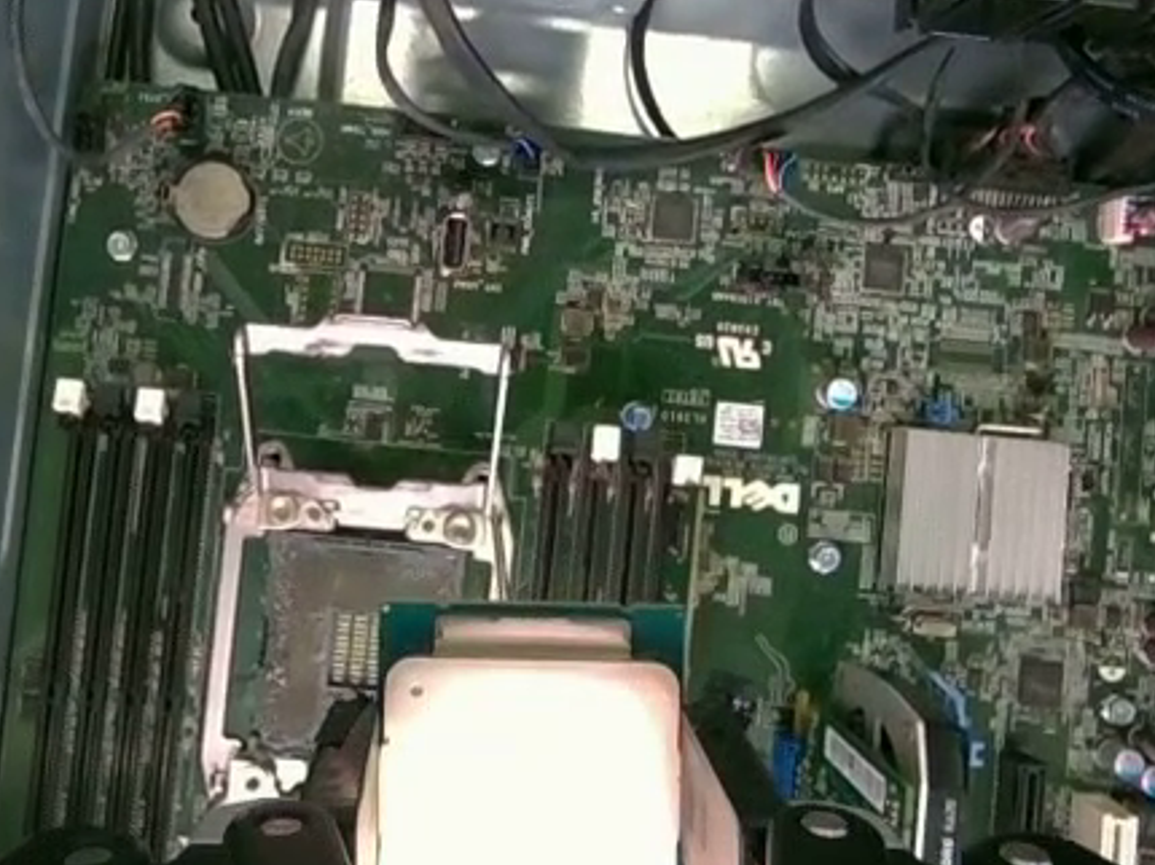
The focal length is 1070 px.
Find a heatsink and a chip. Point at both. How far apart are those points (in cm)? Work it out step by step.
Heatsink: pixel (976, 503), depth ≈ 27.4 cm
Chip: pixel (672, 208), depth ≈ 28.8 cm
Offset across the image ≈ 10.9 cm
Depth offset = 28.8 - 27.4 = 1.4 cm
Distance = √(offset across the image² + depth offset²) = √(10.9² + 1.4²) = 11.0 cm
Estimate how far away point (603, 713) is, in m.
0.150
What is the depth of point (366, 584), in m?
0.279
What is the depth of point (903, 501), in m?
0.273
